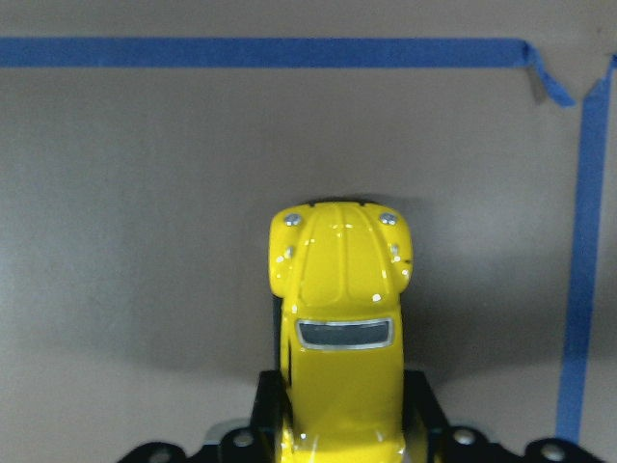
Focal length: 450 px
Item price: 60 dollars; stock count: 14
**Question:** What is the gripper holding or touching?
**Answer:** a yellow toy car

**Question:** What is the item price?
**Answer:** The item price is 60 dollars.

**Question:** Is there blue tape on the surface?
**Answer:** Yes, there are strips of blue tape on the surface.

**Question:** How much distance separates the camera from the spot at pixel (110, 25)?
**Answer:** 15.9 cm.

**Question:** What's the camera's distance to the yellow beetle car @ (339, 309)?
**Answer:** 13.6 cm.

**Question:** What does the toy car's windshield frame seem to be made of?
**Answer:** silvery metal or shiny plastic

